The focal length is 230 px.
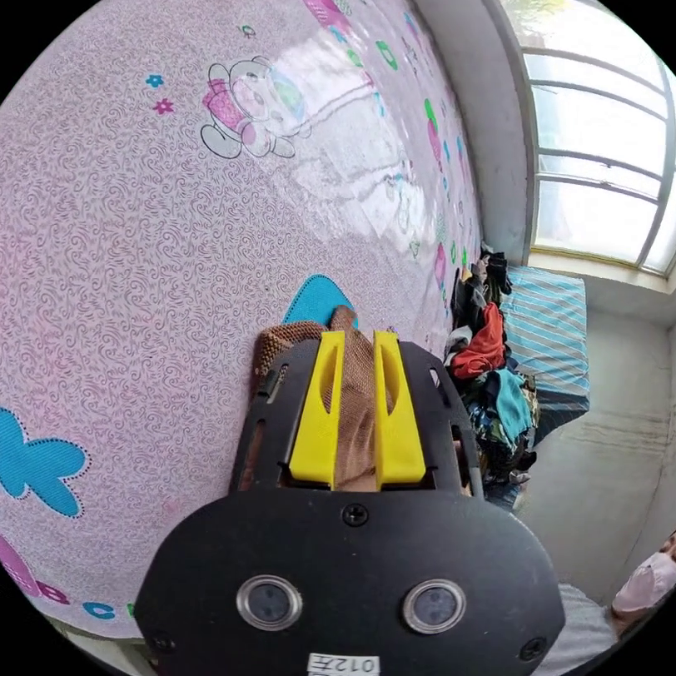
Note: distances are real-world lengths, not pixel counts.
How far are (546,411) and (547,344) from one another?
50.9cm

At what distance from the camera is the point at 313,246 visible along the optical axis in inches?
9.46

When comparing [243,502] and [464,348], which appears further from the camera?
[464,348]

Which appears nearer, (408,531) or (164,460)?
(408,531)

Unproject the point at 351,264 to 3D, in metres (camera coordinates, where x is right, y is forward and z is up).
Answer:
(0.018, 0.301, 0.097)

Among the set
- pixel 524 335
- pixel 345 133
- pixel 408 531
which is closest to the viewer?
pixel 408 531

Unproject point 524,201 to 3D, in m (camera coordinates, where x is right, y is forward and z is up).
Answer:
(1.424, 1.267, 1.061)

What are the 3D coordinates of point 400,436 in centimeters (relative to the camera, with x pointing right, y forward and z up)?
(2.1, 7.2, -3.2)

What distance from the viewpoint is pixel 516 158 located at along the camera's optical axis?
1.029m

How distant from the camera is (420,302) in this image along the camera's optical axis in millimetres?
542

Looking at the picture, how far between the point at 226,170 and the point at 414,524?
0.754 feet

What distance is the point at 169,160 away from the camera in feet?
0.358

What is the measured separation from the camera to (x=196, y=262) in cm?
14.8

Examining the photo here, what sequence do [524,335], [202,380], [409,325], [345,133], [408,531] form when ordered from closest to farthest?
[408,531]
[202,380]
[345,133]
[409,325]
[524,335]

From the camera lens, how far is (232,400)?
19.0 centimetres

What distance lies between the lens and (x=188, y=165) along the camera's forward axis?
12.1 cm

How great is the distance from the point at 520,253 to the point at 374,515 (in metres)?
2.488

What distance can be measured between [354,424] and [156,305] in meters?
0.275

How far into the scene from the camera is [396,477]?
61 millimetres

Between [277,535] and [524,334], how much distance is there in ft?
6.649

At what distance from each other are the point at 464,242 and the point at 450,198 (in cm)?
36.0

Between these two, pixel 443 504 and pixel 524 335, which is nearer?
pixel 443 504

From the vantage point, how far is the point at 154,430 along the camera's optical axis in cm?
13.5
